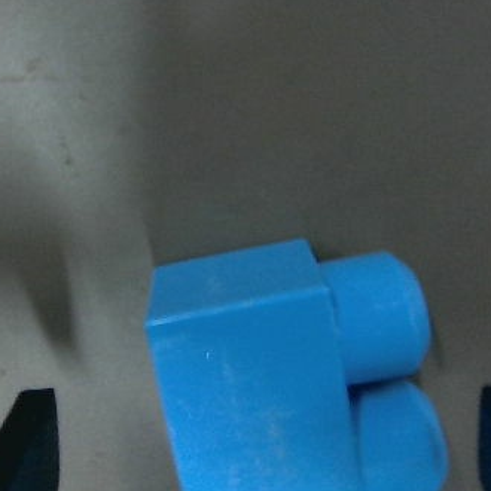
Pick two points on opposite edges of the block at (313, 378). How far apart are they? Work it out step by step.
True size ≈ 5.5 cm
Opposite edges: (161, 400), (421, 364)
Size in the image = √((421 - 161)² + (400 - 364)²) = 262 px
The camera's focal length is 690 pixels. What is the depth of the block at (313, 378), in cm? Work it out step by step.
Distance from the camera = focal length × true size / size in the image = 690 × 5.5 / 262 = 14.5 cm
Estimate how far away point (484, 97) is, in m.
0.159
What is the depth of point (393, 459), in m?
0.147
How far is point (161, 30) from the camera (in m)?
0.155
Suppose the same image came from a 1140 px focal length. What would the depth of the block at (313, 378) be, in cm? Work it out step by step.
Distance from the camera = focal length × true size / size in the image = 1140 × 5.5 / 262 = 23.9 cm
